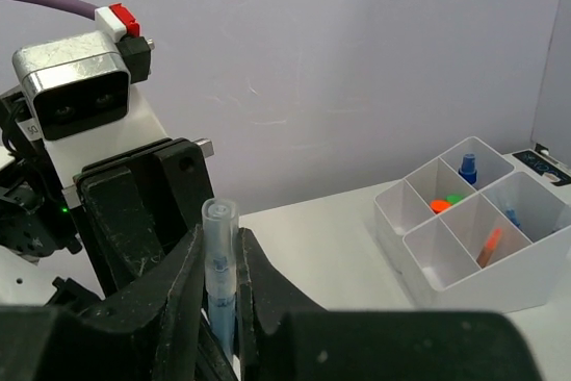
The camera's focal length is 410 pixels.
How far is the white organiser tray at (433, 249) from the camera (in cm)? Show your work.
Actual size ≈ 21.4 cm
Edge pixels: (434, 159), (525, 308)
Apparent size = √((525 − 434)² + (308 − 159)²) = 175 px
Depth = focal length × actual size / apparent size = 410 × 21.4 / 175 = 50.1 cm
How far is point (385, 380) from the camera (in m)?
0.031
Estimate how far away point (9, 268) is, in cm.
41.7
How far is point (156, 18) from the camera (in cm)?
59.2
